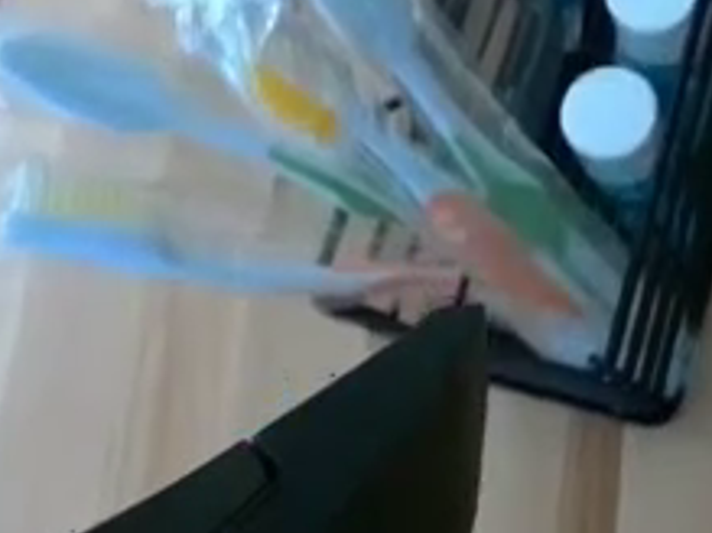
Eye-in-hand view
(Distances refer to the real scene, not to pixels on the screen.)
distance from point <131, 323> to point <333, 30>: 238 mm
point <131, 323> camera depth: 396 mm
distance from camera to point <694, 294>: 294 mm
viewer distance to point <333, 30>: 177 mm
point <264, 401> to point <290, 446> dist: 292 mm
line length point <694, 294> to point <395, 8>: 152 mm
